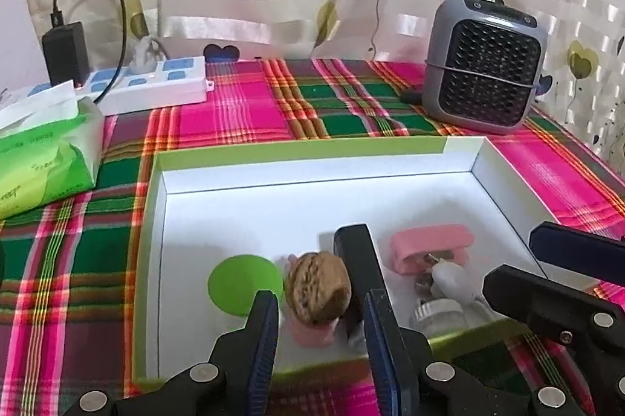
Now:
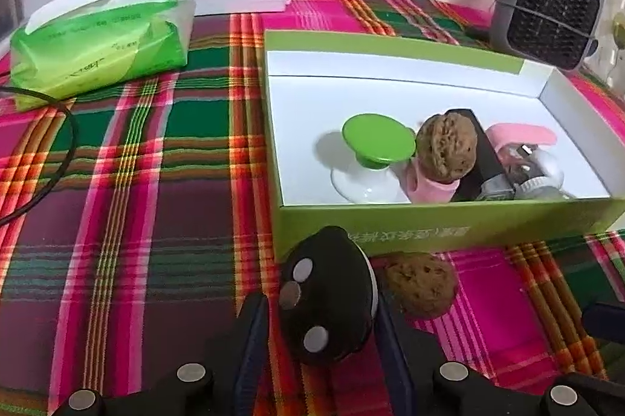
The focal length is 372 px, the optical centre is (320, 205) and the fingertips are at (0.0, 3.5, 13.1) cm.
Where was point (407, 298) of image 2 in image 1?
out of view
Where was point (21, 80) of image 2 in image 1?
out of view
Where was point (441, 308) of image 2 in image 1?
out of view
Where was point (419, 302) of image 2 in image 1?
out of view
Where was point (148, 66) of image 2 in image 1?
[60, 190]
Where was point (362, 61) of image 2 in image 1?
[266, 169]
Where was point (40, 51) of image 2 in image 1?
out of view
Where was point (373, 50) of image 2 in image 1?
[276, 157]
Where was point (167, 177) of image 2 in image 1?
[72, 317]
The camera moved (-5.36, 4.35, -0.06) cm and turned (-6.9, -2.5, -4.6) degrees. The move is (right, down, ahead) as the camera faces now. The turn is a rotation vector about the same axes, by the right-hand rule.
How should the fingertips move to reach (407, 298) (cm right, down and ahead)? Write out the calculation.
In image 1: out of view, so can't triangulate
Depth ≈ 12.5 cm
Right of the camera ≈ 3.0 cm
Down from the camera ≈ 3.3 cm
Offset = (right, down, depth) − fingertips = (3.0, 3.3, 12.5) − (0.0, 3.5, 13.1) = (3.0, -0.2, -0.6) cm
Is that point where the fingertips would close? maybe
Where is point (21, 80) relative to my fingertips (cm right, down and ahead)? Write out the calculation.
In image 1: out of view, so can't triangulate
Depth ≈ 18.3 cm
Right of the camera ≈ -20.5 cm
Down from the camera ≈ -8.6 cm
Offset = (right, down, depth) − fingertips = (-20.5, -8.6, 18.3) − (0.0, 3.5, 13.1) = (-20.5, -12.1, 5.2) cm
Is that point where the fingertips would close? no
